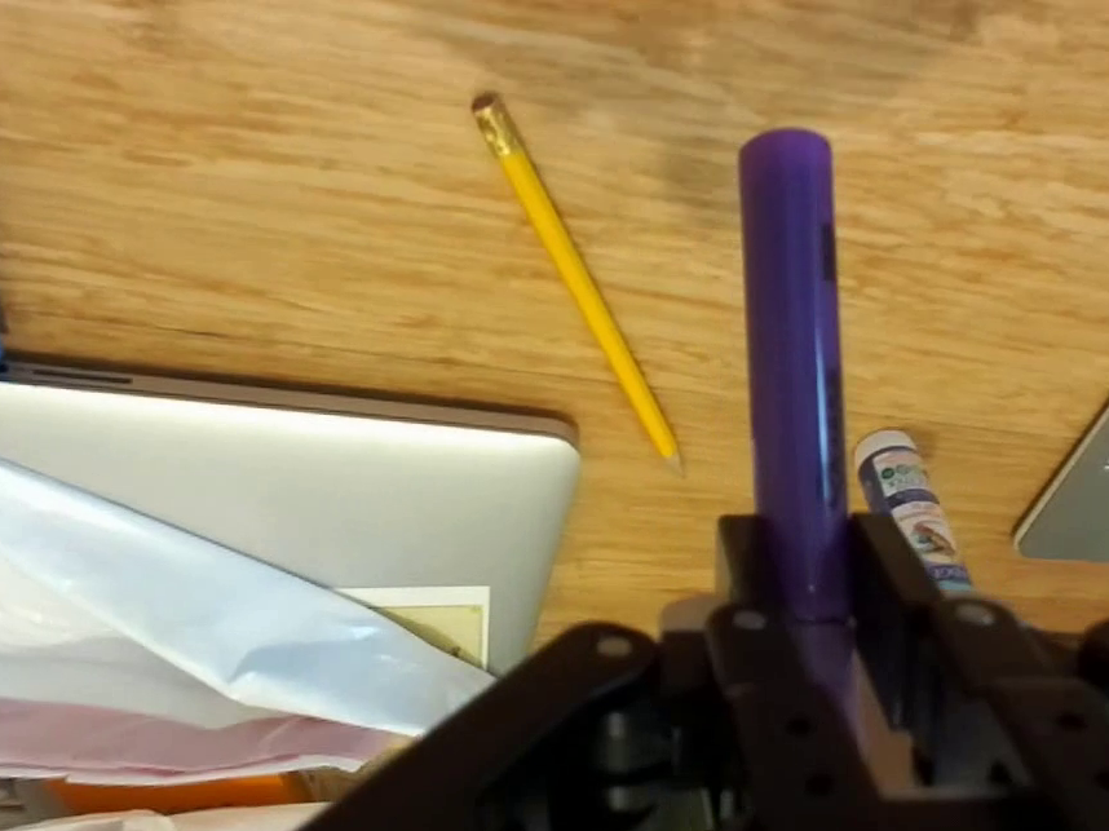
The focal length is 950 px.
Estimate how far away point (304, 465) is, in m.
0.30
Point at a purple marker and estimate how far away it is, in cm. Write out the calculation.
Position in the image: (799, 454)
Endpoints: (784, 129), (806, 622)
Size in pixels = sqrt((806 - 784)^2 + (622 - 129)^2) = 493 px
Actual size: about 8.8 cm
Distance = focal length * actual size / size in pixels = 950 * 8.8 / 493 = 17.0 cm
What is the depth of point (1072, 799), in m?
0.09
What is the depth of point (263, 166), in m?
0.25
